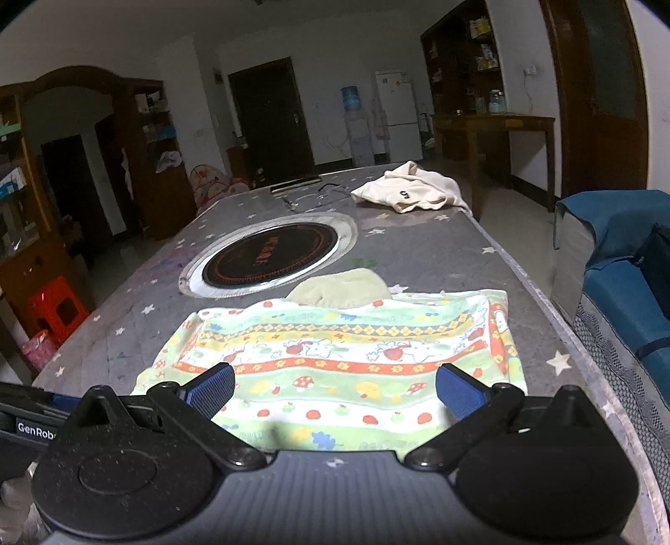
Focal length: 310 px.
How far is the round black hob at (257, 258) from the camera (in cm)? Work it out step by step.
Real size ≈ 23.6 cm
Edges: (202, 276), (337, 234)
Size in pixels = √((337 - 202)² + (276 - 234)²) = 141 px
Distance = focal length × real size / size in pixels = 310 × 23.6 / 141 = 51.9 cm
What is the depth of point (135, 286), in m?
0.516
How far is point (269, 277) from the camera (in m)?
0.426
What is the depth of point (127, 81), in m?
2.431
